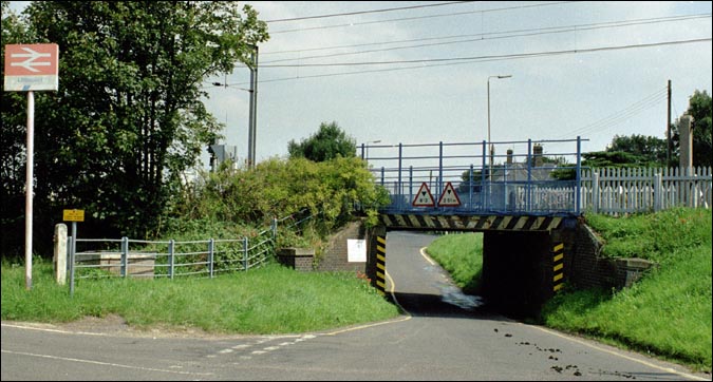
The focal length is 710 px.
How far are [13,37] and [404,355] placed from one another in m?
18.4

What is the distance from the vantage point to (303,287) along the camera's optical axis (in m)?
19.9

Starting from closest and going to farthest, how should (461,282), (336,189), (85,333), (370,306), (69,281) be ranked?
(85,333) < (69,281) < (370,306) < (336,189) < (461,282)

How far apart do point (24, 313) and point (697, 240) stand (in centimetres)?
1591

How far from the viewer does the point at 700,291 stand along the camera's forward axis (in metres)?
14.8

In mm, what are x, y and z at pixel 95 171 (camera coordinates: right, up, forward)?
(-8617, 645, 23391)

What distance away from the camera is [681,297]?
1502 centimetres

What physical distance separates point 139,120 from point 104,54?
7.60 ft

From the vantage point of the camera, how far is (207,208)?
2561 centimetres

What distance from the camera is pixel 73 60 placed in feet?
70.7

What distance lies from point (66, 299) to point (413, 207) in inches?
526

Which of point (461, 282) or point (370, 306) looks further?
point (461, 282)

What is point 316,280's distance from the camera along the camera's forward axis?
2205 cm

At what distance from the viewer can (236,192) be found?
26.3 metres

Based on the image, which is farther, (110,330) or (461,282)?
(461,282)

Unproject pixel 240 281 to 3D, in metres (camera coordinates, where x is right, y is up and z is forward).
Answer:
(-3.22, -2.51, 19.66)

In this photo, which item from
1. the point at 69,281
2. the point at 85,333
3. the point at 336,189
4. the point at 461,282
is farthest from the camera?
the point at 461,282

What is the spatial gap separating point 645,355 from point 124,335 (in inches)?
408

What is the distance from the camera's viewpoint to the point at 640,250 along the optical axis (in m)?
18.5

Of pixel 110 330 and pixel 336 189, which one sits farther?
pixel 336 189

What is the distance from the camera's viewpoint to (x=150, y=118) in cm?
2305

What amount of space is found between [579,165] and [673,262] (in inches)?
249

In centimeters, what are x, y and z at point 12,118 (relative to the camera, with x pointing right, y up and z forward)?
(-1072, 225, 2205)
